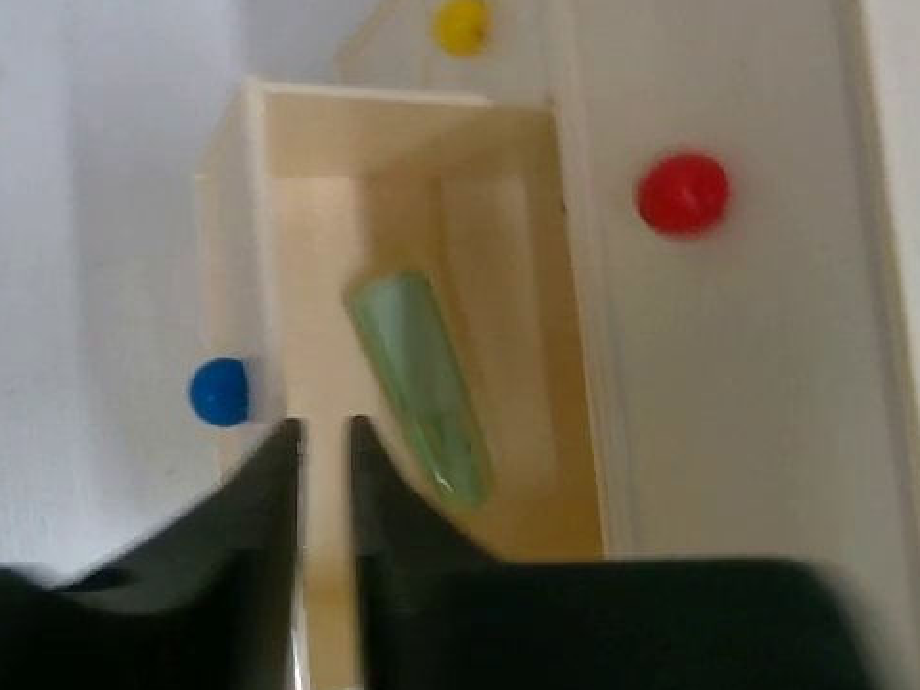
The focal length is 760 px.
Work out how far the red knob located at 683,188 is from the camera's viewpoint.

Estimated at 16.0 centimeters.

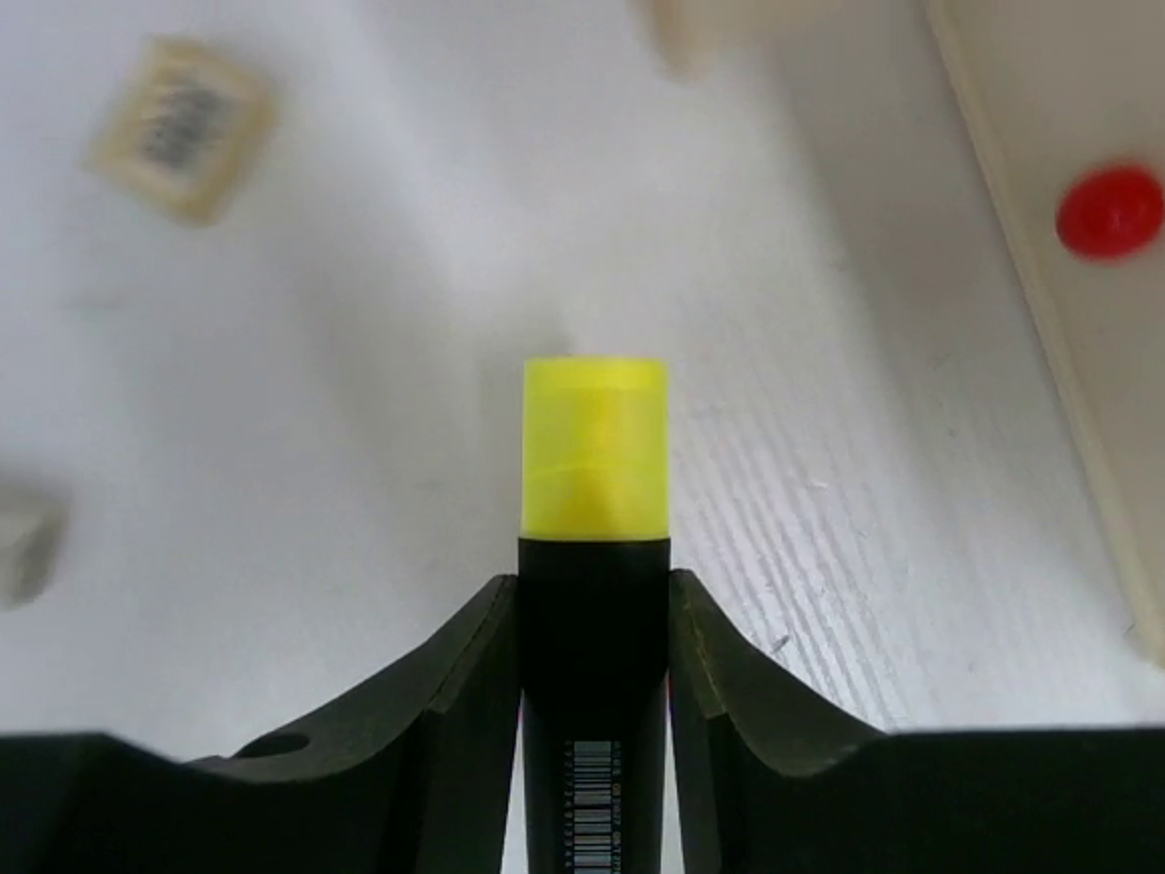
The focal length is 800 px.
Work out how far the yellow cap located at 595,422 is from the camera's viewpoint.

Estimated at 13.6 centimeters.

